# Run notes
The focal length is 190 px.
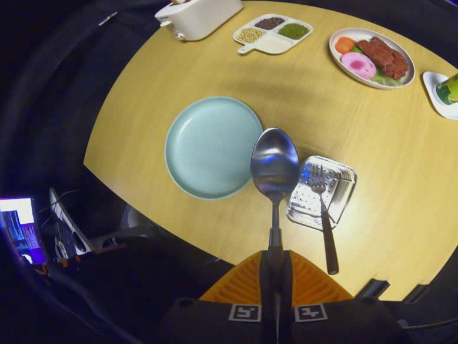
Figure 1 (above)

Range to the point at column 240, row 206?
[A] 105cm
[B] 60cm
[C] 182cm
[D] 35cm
[D] 35cm
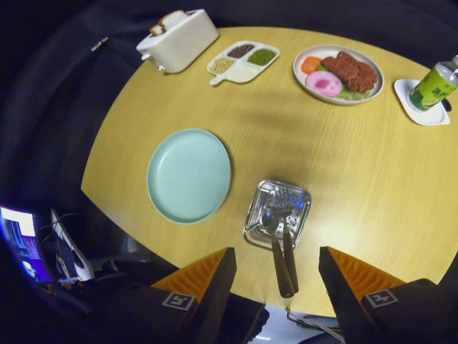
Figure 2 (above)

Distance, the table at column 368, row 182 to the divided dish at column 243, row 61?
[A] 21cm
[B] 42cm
[B] 42cm
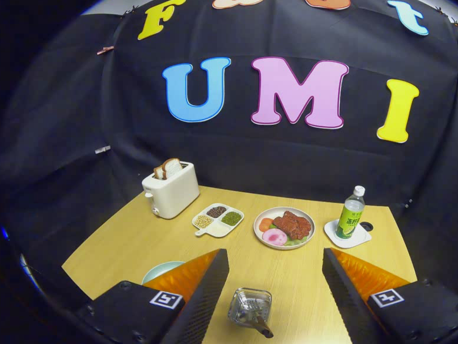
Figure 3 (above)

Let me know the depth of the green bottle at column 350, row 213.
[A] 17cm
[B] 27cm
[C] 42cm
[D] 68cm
[C] 42cm
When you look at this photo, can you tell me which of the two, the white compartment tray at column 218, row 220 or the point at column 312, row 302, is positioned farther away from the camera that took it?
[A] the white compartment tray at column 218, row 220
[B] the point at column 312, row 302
[A] the white compartment tray at column 218, row 220
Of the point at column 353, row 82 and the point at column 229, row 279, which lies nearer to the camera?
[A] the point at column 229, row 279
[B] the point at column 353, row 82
[A] the point at column 229, row 279
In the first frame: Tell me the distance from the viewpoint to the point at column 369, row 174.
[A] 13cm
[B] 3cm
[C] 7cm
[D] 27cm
[D] 27cm
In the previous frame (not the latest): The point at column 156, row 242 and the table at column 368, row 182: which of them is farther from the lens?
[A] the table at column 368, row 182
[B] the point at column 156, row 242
[B] the point at column 156, row 242
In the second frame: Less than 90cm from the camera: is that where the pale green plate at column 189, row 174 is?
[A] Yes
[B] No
[A] Yes
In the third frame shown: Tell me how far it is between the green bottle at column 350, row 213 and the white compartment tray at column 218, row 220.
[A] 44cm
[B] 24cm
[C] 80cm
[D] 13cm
[A] 44cm
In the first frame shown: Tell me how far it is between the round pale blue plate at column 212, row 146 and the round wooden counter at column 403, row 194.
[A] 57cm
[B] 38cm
[B] 38cm
